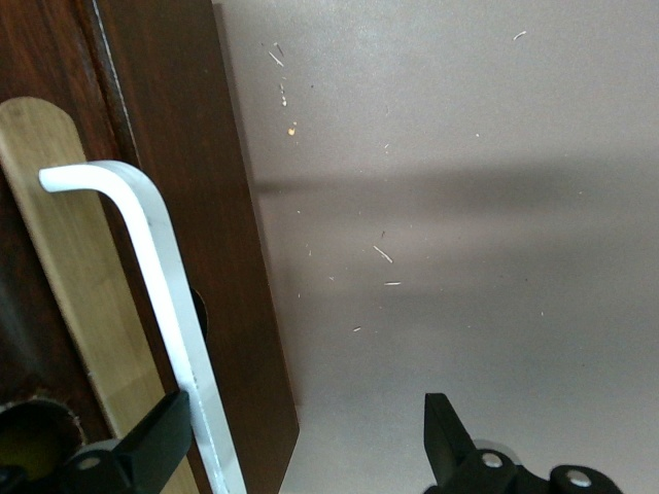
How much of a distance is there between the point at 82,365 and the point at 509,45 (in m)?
0.255

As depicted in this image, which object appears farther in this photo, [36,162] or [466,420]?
[466,420]

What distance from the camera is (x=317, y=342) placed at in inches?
12.36

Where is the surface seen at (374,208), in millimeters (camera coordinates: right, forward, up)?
(28, 268, 29)

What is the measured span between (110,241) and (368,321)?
195 mm

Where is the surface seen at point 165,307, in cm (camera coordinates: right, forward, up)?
(-5.6, 13.2, -1.9)

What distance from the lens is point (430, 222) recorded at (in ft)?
0.867

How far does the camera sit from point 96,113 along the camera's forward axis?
0.147 metres

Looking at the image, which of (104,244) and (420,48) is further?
(420,48)

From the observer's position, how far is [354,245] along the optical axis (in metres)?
0.280

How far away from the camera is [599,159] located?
232 mm

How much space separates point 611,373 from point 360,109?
25.0 centimetres

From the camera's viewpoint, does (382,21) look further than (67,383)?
Yes

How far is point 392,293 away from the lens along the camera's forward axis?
287 mm

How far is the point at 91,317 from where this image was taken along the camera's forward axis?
0.447 ft

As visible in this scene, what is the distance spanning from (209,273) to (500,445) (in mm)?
266

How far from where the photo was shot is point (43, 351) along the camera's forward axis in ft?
0.400
